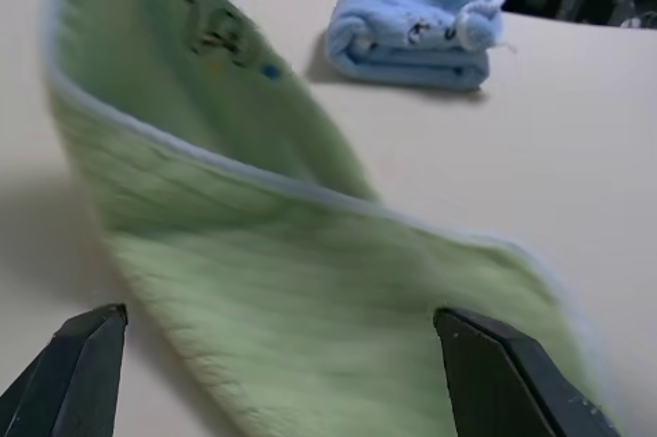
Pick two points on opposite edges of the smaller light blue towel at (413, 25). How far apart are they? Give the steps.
True size ~ 13.9 cm
Edge pixels: (332, 18), (500, 34)
Apparent size = sqrt((500 - 332)**2 + (34 - 18)**2) = 169 px
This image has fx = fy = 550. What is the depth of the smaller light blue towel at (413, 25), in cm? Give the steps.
Depth = focal length * true size / apparent size = 550 * 13.9 / 169 = 45.2 cm
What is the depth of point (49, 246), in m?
0.33
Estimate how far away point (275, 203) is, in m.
0.32
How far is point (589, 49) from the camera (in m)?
0.52
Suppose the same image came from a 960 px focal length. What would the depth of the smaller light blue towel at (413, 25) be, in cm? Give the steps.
Depth = focal length * true size / apparent size = 960 * 13.9 / 169 = 79.0 cm
